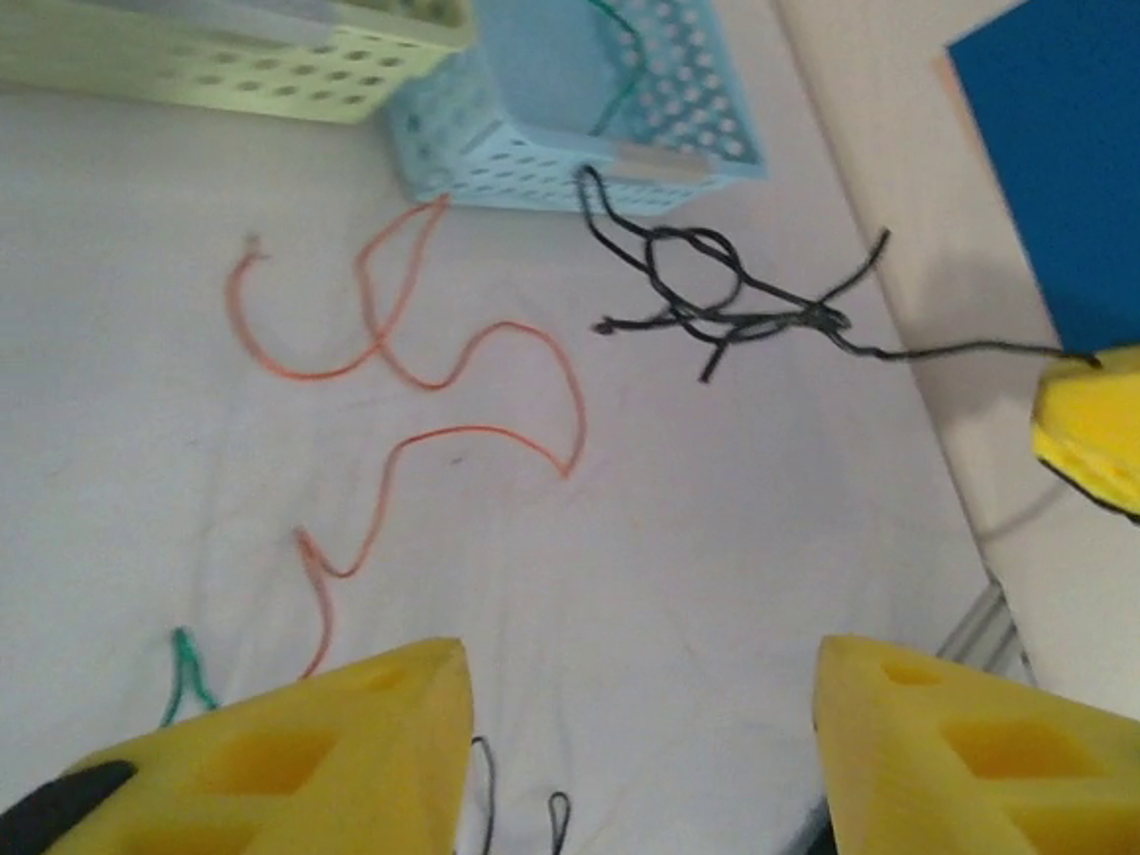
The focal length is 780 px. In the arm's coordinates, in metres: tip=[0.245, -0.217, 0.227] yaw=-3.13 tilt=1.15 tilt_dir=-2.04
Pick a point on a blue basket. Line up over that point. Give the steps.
Blue basket: at (570, 162)
Going straight down, the gripper lands at: (124, 752)
Offset right in the image ≈ 0.096 m
Offset up in the image ≈ 0.245 m
Image right, in the arm's axes = (cos(yaw), sin(yaw)) = (cos(-3.13), sin(-3.13)) = (-1.000, -0.012)
Image up, in the arm's axes = (-sin(yaw), cos(yaw)) = (0.012, -1.000)
Move = offset right × image right + offset up × image up = 0.096 × (-1.000, -0.012) + 0.245 × (0.012, -1.000) = (-0.093, -0.246) m
Goal = tip + move = (0.245, -0.217) + (-0.093, -0.246) = (0.152, -0.463) m
Length of the move = √((-0.093)² + (-0.246)²) = 0.263 m
Lined up before the move (within 0.02 m)? 0.263 ≥ 0.02, so no
